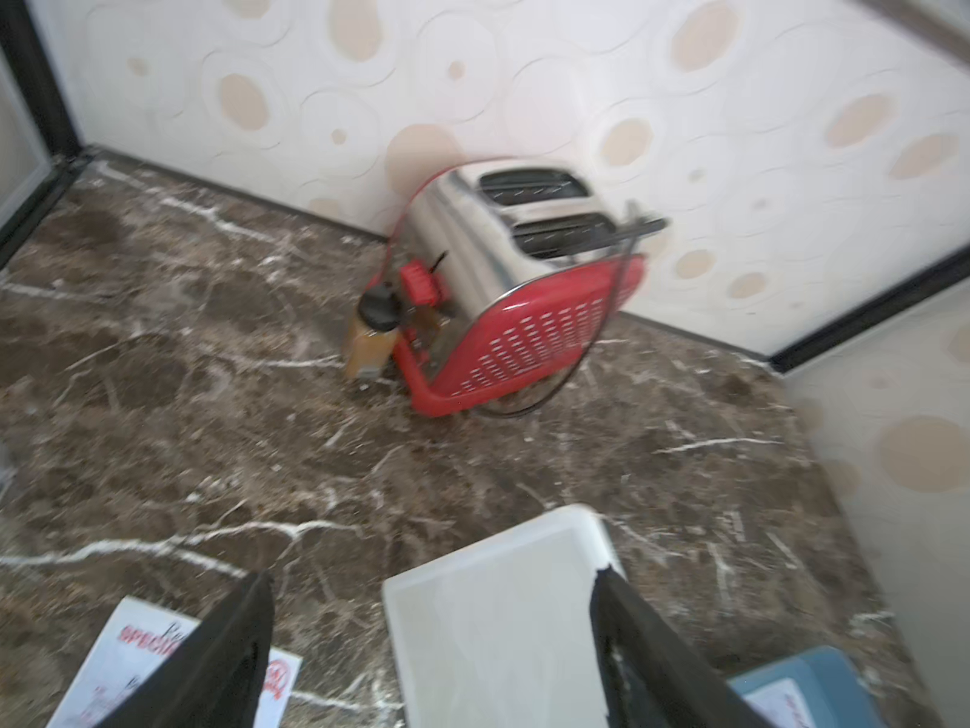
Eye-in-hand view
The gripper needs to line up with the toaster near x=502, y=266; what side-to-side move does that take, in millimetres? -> Right: 61 millimetres.
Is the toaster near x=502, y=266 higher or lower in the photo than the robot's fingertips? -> Higher.
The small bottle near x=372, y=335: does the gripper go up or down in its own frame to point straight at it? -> Down.
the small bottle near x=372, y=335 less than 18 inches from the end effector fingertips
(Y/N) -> Y.
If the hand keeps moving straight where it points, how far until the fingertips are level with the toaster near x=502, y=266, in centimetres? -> Approximately 28.0 centimetres.
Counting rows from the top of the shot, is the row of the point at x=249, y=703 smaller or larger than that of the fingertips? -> Larger.
